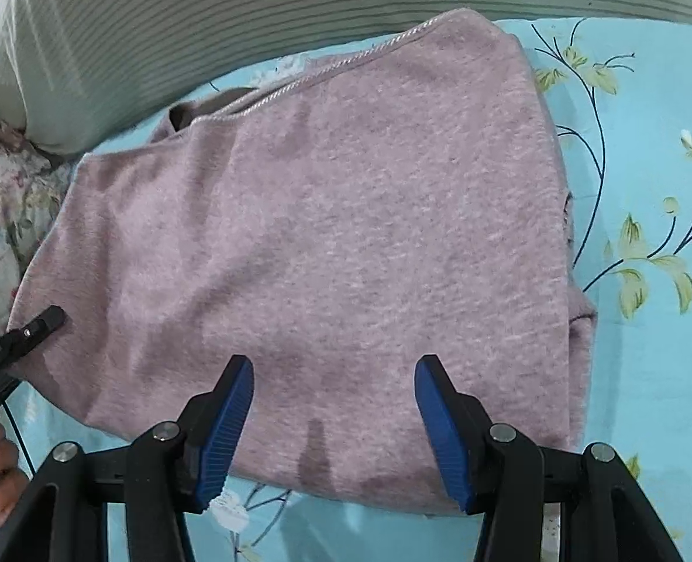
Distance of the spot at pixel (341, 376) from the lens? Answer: It's about 17.5 cm away.
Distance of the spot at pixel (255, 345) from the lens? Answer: It's about 19.5 cm away.
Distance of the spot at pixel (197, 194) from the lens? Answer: It's about 25.1 cm away.
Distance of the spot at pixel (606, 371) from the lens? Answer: It's about 12.5 cm away.
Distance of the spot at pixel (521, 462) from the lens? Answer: It's about 6.6 cm away.
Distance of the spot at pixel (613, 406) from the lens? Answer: It's about 11.9 cm away.
